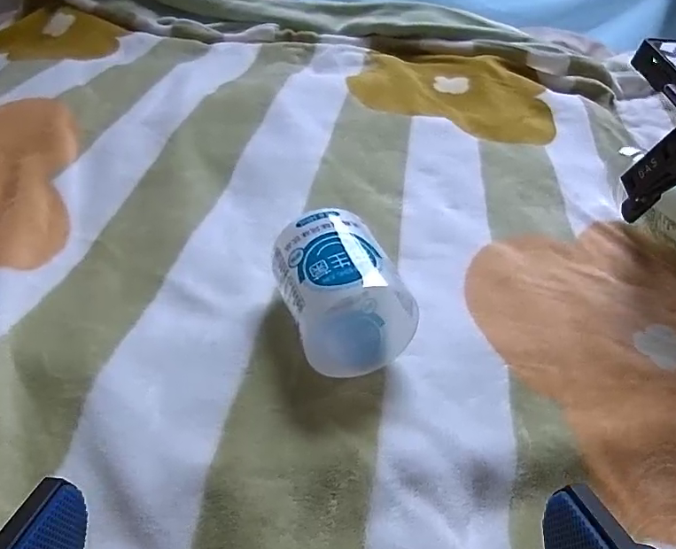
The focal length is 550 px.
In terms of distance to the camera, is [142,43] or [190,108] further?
[142,43]

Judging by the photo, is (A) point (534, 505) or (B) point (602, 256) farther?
(B) point (602, 256)

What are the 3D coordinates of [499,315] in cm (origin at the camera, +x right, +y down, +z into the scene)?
(10.5, 2.5, 34.5)

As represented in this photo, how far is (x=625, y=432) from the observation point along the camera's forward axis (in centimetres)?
26.7

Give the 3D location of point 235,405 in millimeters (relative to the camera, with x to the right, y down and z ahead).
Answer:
(-52, 66, 268)

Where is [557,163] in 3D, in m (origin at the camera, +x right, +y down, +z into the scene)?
(0.233, -0.123, 0.546)

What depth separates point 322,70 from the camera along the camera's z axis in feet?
2.13

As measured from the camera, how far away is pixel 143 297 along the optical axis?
0.33m

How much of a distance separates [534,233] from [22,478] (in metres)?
0.40

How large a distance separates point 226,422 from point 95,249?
0.18 m

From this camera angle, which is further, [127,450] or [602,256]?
[602,256]

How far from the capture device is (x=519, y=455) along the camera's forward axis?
254 mm

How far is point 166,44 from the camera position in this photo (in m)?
0.67

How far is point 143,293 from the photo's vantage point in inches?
13.18

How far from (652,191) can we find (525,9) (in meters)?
0.89

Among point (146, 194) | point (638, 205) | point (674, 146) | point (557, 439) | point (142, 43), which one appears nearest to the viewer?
point (557, 439)

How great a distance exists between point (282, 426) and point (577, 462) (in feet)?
0.50

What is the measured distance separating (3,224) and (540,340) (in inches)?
15.36

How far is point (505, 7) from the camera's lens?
1.06 m

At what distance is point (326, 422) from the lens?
26.4 centimetres

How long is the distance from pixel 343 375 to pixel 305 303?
4.1 cm

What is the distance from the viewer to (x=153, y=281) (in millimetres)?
347

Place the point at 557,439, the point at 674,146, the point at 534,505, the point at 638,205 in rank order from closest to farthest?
the point at 534,505 < the point at 557,439 < the point at 674,146 < the point at 638,205
